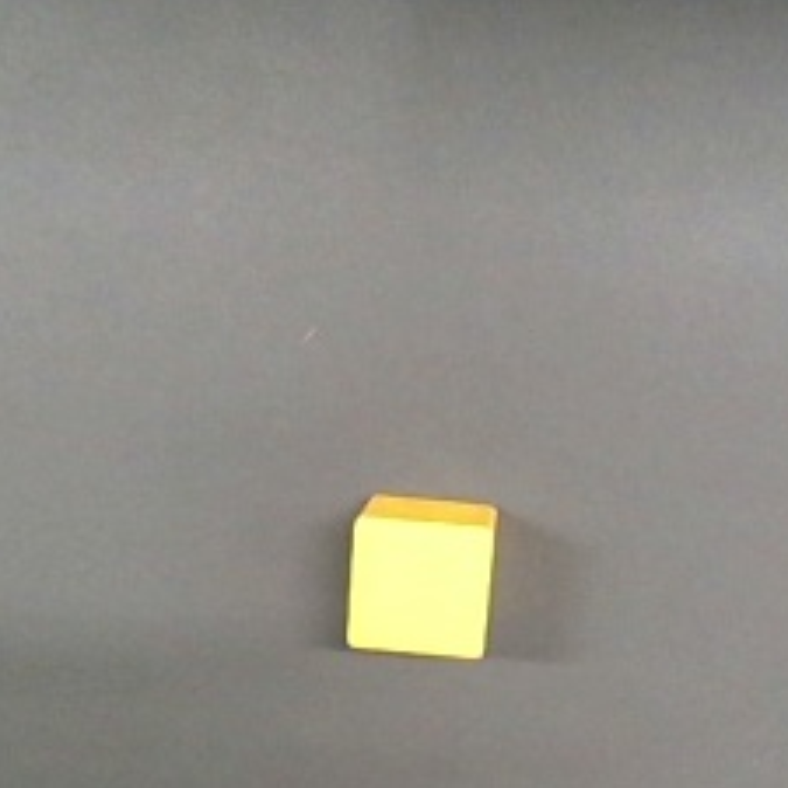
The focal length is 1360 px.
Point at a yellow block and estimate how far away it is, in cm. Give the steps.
Location: (418, 597)
Edges: (414, 654), (427, 501)
Size in the image = sqrt((427 - 414)^2 + (654 - 501)^2) = 154 px
Real size ≈ 5.8 cm
Distance = focal length * real size / size in the image = 1360 * 5.8 / 154 = 51.2 cm
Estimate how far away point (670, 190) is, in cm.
51.8
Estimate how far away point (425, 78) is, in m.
0.509
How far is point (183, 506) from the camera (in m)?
0.544
